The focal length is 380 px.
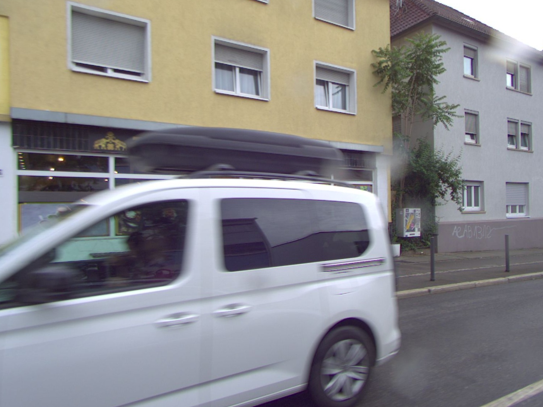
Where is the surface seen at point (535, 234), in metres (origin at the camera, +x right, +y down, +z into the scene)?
(13.55, 1.54, 19.84)

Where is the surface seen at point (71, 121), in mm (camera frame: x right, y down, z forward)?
(-4557, -1796, 8586)

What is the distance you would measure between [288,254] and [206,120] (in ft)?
26.4

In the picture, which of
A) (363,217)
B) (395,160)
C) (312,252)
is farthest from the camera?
(395,160)

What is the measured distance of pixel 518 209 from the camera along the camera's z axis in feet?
64.3

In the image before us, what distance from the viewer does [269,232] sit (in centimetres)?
272

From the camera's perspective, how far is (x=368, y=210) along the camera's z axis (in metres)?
3.39

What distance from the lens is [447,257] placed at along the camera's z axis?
13090mm

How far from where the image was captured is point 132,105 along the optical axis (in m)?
9.22

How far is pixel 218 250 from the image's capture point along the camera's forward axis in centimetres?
293

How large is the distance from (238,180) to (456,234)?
15.7m

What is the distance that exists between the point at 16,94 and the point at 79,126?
1.33 meters

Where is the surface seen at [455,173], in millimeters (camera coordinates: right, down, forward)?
(6667, -1039, 13931)

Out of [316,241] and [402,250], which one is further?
[402,250]

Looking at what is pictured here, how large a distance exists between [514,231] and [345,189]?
62.8 feet

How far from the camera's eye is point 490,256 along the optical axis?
42.5ft

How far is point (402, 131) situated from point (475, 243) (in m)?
6.45

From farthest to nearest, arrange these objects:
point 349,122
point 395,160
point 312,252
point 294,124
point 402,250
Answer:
point 395,160 → point 349,122 → point 294,124 → point 402,250 → point 312,252

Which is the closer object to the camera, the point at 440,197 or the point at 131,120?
the point at 131,120

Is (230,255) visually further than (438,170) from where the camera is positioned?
No

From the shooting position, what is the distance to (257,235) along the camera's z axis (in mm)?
2681

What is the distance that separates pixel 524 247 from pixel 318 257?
18.6 m

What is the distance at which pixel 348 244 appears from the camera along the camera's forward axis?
3059 mm
